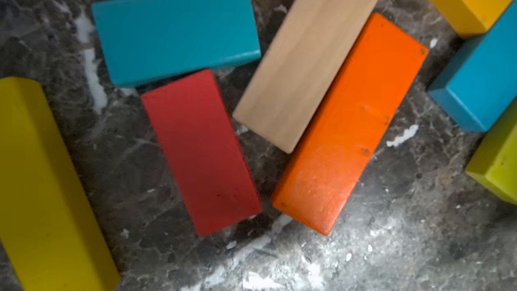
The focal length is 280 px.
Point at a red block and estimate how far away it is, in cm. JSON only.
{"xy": [199, 151], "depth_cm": 11.6}
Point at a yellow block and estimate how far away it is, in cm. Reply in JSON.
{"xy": [26, 194], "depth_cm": 10.9}
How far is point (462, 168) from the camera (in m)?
0.145
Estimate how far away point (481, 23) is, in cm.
12.5
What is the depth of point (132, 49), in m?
0.109
